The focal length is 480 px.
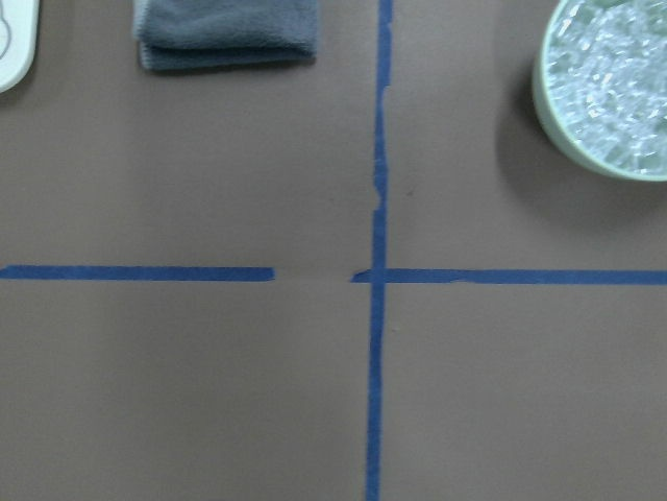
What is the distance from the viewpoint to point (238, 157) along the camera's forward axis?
0.337 metres

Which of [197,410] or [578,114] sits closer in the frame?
[578,114]

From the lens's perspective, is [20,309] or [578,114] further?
[20,309]

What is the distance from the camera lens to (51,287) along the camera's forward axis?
33.3 cm

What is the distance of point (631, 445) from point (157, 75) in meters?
0.419

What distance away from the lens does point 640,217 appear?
338 mm

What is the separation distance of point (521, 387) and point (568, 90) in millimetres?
200

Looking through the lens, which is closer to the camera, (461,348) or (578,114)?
(578,114)

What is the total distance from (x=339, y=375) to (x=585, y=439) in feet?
0.580

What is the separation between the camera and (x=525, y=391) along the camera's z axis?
335 mm

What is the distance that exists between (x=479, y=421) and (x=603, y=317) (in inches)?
4.44

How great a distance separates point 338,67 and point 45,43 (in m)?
0.206

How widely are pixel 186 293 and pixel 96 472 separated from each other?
13.7 cm

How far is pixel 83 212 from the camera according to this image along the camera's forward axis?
33.5 centimetres

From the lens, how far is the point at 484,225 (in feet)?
1.105

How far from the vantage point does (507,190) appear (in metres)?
0.337

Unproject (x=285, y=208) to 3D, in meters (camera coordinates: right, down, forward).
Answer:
(-0.035, -0.028, 0.336)

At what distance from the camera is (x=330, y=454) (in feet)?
1.090

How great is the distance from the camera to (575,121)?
11.90 inches

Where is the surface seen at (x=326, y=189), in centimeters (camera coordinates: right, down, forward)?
(-0.6, -4.2, 33.7)

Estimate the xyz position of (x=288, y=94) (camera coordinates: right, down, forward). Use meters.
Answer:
(-0.033, -0.108, 0.338)
